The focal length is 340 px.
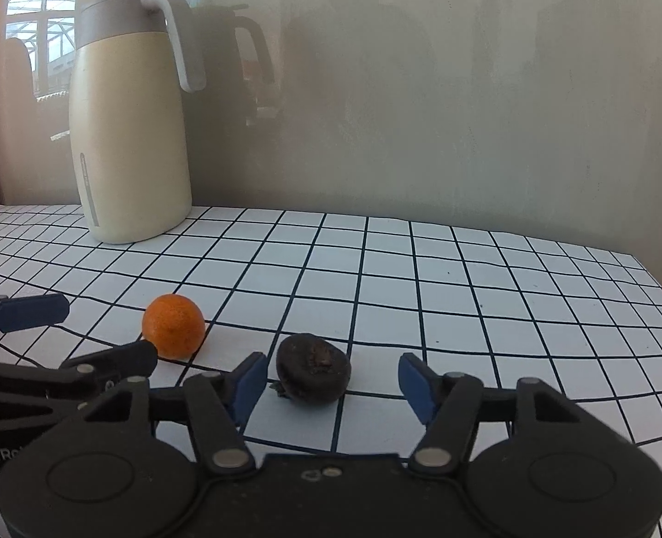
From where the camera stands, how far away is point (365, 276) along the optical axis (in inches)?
10.98

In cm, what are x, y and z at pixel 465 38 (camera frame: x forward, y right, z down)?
(28.8, 14.3, -25.1)

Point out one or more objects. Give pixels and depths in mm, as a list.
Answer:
- dark wrinkled fruit [313, 367]: 167 mm

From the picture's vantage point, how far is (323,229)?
1.147ft

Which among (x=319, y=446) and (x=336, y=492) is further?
(x=319, y=446)

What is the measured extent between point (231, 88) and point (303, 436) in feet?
1.222

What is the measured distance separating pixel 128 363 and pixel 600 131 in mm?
497

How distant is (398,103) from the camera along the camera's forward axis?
341mm

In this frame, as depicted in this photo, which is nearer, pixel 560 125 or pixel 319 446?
pixel 319 446

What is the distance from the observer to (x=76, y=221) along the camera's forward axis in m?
0.370

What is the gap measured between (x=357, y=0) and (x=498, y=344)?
1.180ft

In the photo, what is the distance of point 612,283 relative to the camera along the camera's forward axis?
0.279 metres

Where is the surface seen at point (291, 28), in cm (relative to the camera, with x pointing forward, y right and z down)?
(31.2, -4.4, -26.7)

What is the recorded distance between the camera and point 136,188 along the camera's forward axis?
295 millimetres

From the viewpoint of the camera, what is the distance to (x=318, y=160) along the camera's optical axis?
387mm

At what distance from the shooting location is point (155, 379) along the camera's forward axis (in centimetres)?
17.8

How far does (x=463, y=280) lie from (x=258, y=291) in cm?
16.9

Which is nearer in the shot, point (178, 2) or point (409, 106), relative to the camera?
point (178, 2)
